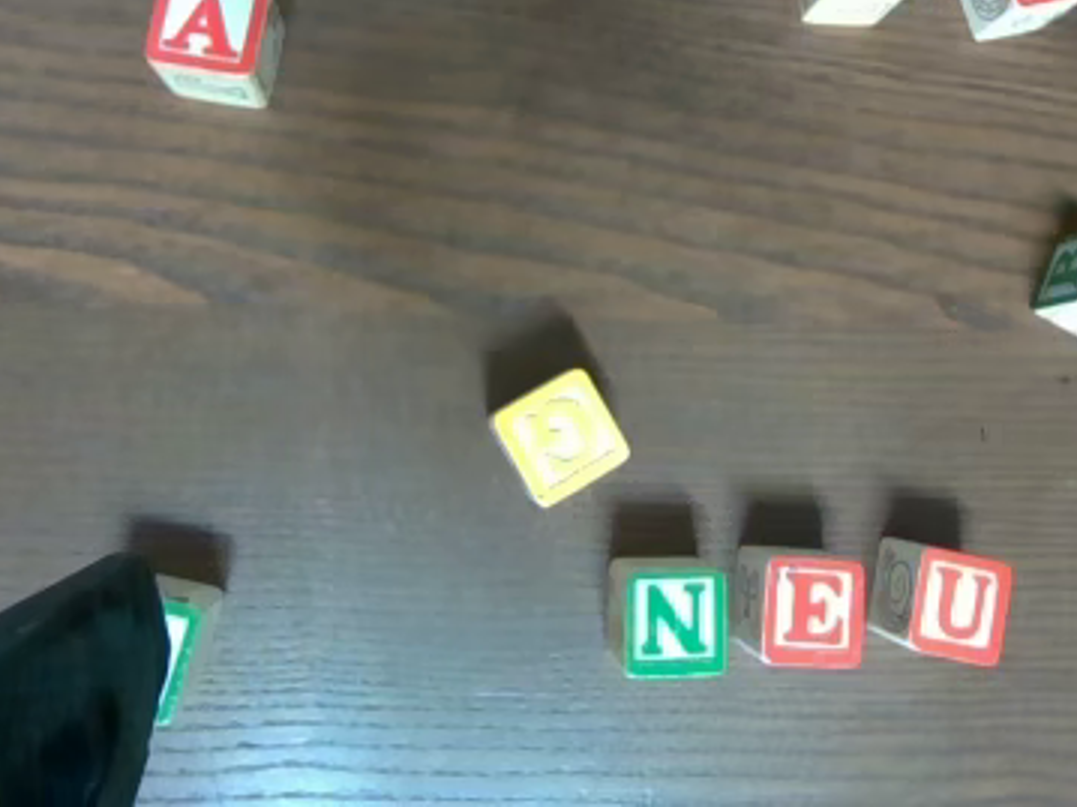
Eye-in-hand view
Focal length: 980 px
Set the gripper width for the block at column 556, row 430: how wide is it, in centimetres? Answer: about 3 centimetres
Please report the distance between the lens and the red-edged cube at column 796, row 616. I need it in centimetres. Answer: about 28 centimetres
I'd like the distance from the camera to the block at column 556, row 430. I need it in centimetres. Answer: about 28 centimetres
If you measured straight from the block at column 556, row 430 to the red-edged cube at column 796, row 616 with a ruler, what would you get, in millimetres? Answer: about 89 millimetres
